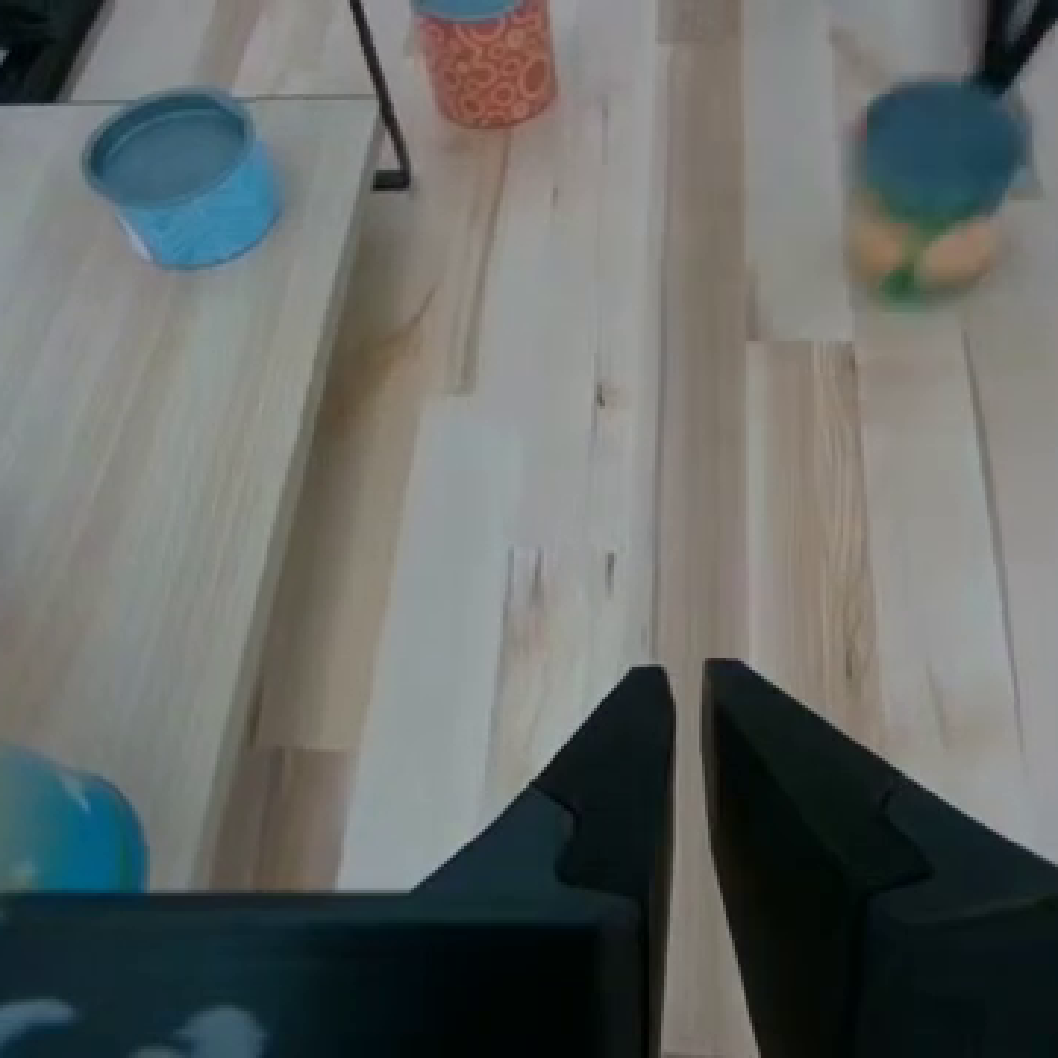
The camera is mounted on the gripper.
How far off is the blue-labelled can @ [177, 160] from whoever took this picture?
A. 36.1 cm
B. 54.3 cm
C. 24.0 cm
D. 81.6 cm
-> A
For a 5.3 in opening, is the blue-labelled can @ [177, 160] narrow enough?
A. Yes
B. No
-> A
